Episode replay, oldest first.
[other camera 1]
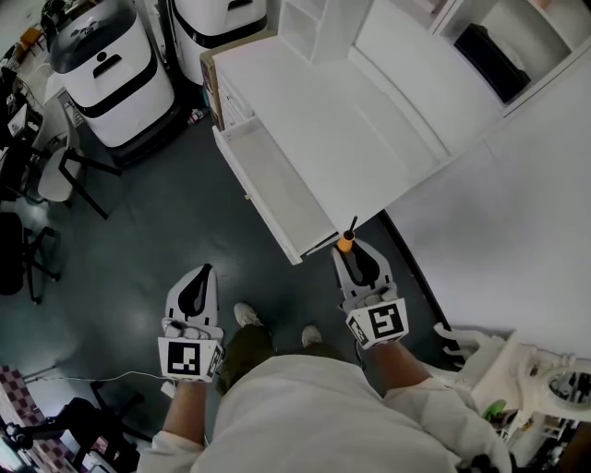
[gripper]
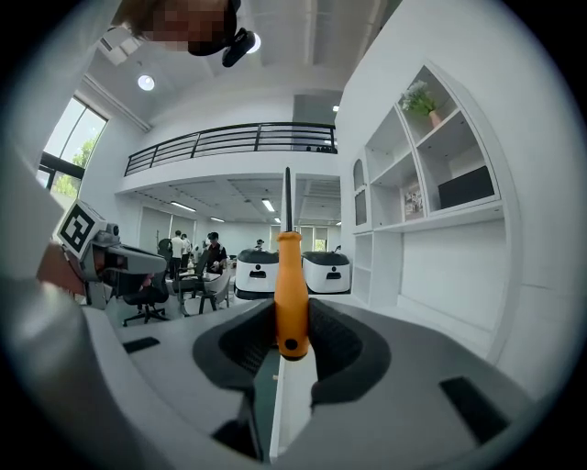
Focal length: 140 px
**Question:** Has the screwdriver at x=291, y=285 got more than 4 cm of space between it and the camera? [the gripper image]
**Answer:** yes

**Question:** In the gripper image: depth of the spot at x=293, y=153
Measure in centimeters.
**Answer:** 223.2

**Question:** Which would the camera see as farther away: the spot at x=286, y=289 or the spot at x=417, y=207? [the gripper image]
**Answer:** spot at x=417, y=207

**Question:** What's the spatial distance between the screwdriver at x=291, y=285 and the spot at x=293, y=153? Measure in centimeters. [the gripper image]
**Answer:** 255.1

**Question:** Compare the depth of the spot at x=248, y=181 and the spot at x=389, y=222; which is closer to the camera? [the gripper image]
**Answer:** spot at x=389, y=222

